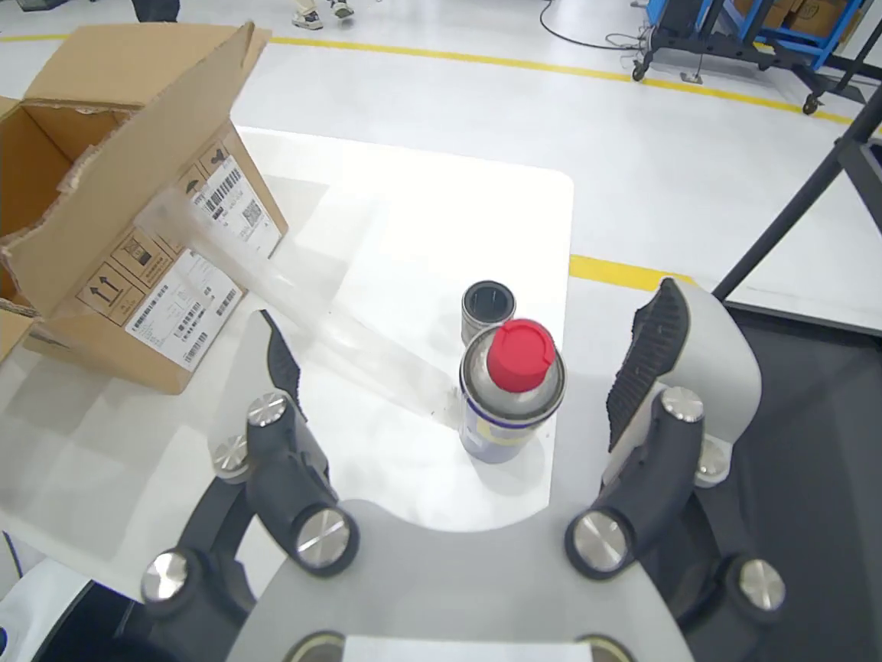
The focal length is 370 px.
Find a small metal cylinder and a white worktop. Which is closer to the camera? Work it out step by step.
Small metal cylinder: pixel (487, 304), depth ~ 35.7 cm
White worktop: pixel (398, 220), depth ~ 49.3 cm
Depths: 35.7 < 49.3
Answer: small metal cylinder
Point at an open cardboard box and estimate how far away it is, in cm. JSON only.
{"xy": [115, 205], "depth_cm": 23.9}
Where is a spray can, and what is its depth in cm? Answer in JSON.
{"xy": [512, 389], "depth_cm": 19.6}
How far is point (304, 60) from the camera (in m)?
2.063
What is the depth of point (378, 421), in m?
0.348
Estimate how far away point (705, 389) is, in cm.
8.0
